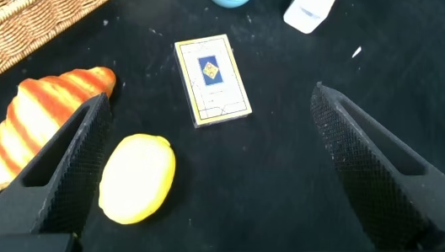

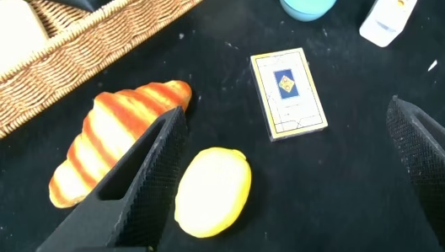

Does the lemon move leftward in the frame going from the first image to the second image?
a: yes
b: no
b: no
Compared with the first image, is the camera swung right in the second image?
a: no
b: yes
a: no
